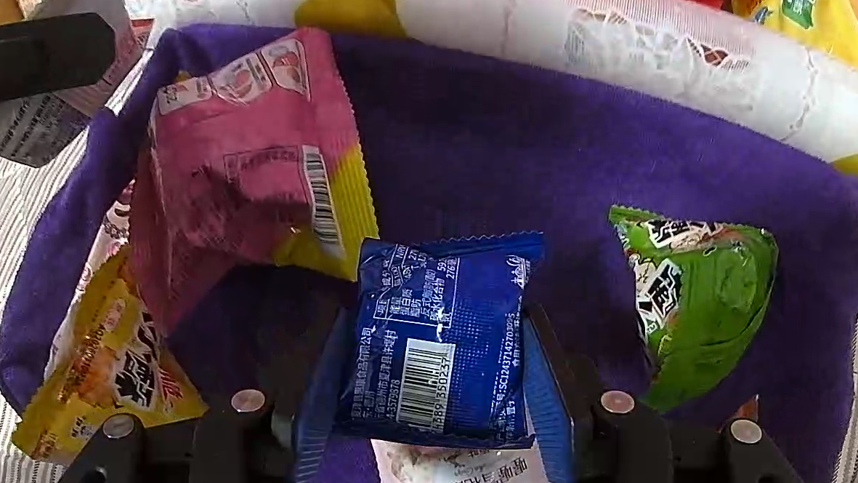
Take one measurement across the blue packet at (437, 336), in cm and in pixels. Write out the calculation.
Real span ≈ 4.1 cm
Edges: (355, 332), (521, 341)
Span in pixels = √((521 - 355)² + (341 - 332)²) = 166 px
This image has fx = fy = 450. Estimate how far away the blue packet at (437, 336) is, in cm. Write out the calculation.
Distance = focal length × real span / span in pixels = 450 × 4.1 / 166 = 11.1 cm
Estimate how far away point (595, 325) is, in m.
0.149
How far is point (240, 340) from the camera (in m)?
0.158
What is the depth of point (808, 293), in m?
0.123
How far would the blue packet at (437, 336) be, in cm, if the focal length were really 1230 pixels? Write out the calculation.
Distance = focal length × real span / span in pixels = 1230 × 4.1 / 166 = 30.4 cm
